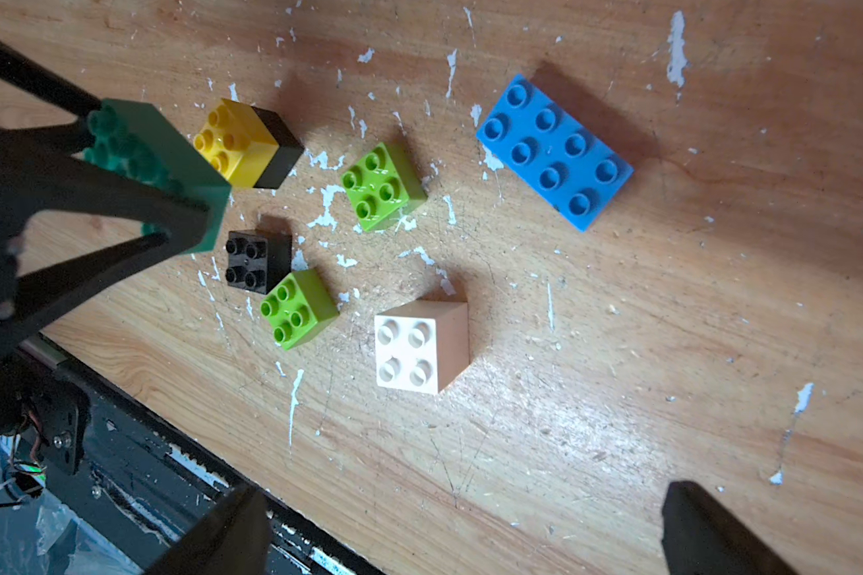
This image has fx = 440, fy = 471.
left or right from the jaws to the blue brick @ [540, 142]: Right.
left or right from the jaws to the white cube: Left.
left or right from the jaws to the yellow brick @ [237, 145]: Left.
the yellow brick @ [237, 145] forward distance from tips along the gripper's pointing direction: 0.170 m.
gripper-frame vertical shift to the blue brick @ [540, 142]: 0.044 m up.
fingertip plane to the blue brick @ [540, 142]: 0.127 m.
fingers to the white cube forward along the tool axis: 0.098 m.
